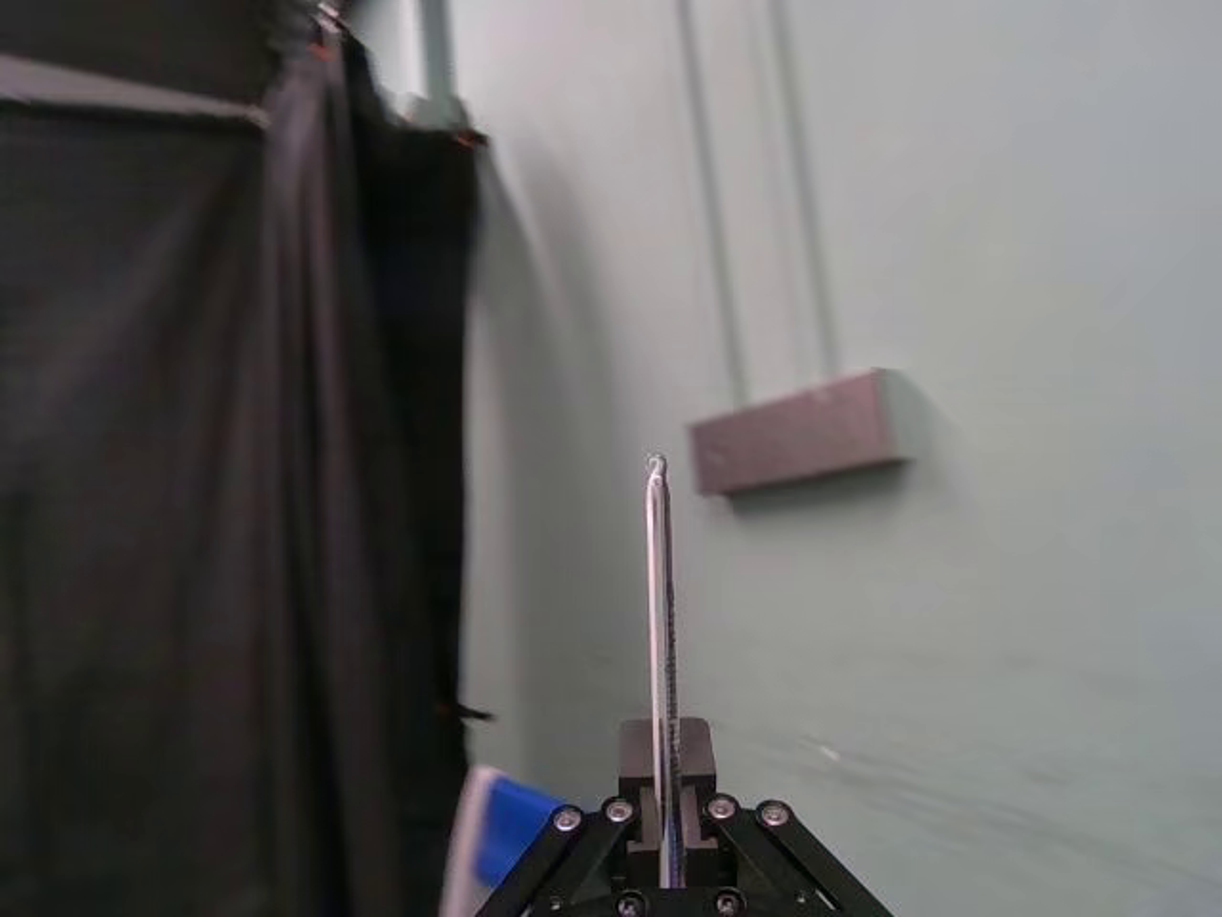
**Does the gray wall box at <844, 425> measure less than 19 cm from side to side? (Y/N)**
Y

